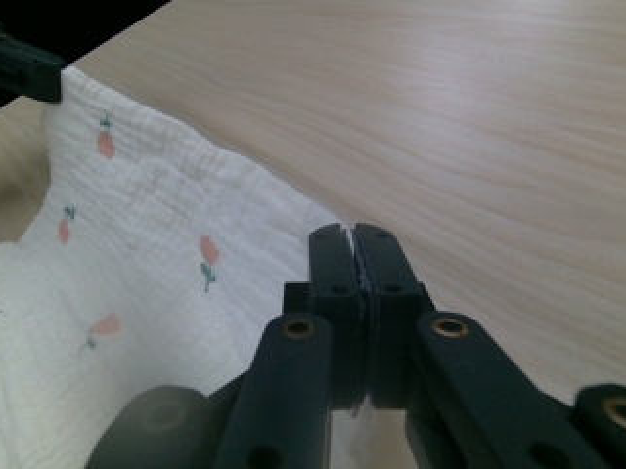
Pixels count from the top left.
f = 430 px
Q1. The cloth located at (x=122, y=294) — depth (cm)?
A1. 23 cm

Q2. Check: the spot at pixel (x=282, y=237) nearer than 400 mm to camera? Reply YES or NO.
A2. YES

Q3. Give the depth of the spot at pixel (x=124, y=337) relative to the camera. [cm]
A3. 21 cm

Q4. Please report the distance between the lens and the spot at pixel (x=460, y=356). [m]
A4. 0.06 m

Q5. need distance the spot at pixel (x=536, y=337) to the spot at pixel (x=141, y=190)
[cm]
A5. 22 cm

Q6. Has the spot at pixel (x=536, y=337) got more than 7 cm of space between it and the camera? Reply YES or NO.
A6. YES

